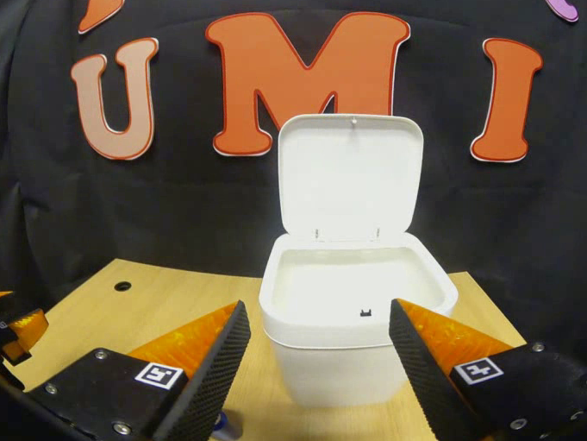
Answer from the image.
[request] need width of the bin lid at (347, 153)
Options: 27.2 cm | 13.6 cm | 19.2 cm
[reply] 19.2 cm
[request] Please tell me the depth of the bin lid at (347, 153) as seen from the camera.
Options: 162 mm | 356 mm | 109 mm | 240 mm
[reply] 356 mm
